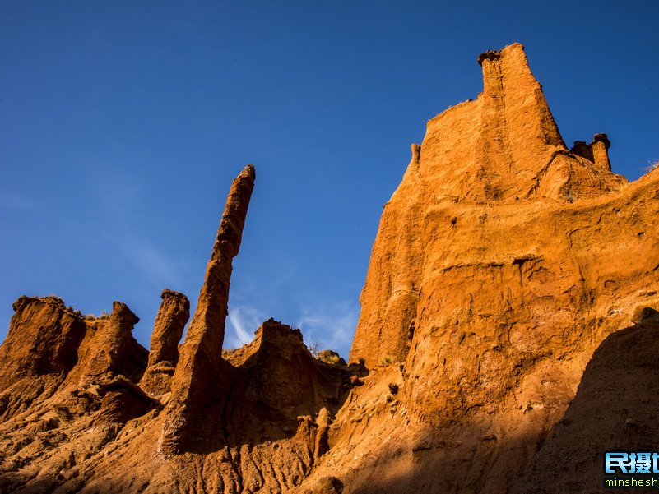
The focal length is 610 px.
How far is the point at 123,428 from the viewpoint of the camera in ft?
78.4

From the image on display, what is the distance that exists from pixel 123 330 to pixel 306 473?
1227 centimetres

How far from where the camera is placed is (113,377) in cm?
2720

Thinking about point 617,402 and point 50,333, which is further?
point 50,333

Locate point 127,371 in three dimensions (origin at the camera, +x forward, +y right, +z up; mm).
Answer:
(29110, -9549, -5927)

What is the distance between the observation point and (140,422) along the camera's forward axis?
79.0 feet

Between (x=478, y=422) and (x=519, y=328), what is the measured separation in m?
2.79

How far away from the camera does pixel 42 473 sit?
2110 centimetres

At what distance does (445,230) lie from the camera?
19.8m

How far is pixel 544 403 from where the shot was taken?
46.5 ft

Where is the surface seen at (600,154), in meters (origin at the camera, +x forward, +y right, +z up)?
(28.99, 12.91, 4.39)

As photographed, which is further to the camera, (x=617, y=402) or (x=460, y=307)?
(x=460, y=307)

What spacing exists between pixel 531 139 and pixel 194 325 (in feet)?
50.0

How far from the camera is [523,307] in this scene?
54.2 feet

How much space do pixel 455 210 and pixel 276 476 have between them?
11.4 metres

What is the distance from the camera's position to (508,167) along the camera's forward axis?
76.8 ft

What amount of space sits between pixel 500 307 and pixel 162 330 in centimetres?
1760

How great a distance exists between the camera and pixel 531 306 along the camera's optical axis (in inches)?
646

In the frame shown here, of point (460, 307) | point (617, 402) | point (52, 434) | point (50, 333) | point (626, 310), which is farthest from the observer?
point (50, 333)

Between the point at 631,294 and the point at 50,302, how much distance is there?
27.6 metres

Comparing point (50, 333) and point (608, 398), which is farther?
point (50, 333)

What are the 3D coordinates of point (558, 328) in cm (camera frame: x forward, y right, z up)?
(1562, 587, -209)

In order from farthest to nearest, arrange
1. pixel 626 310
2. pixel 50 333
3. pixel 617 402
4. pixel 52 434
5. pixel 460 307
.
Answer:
pixel 50 333 > pixel 52 434 > pixel 460 307 > pixel 626 310 > pixel 617 402
